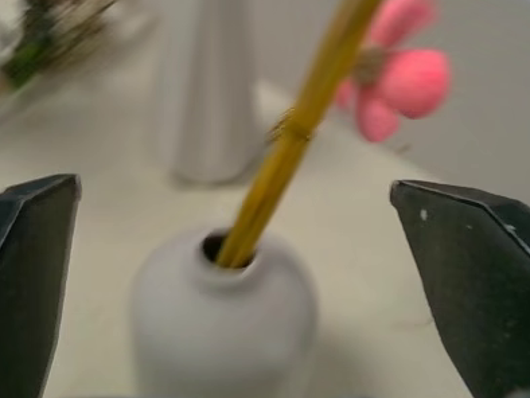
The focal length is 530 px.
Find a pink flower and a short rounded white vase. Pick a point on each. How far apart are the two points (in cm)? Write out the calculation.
Pink flower: at (392, 84), depth ≈ 15.7 cm
Short rounded white vase: at (223, 336), depth ≈ 16.7 cm
Offset across the image ≈ 9.3 cm
Depth offset = 16.7 − 15.7 = 1.0 cm
Distance = √(offset across the image² + depth offset²) = √(9.3² + 1.0²) = 9.4 cm
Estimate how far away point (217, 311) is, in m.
0.170
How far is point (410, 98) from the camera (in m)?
0.154
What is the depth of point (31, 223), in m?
0.076
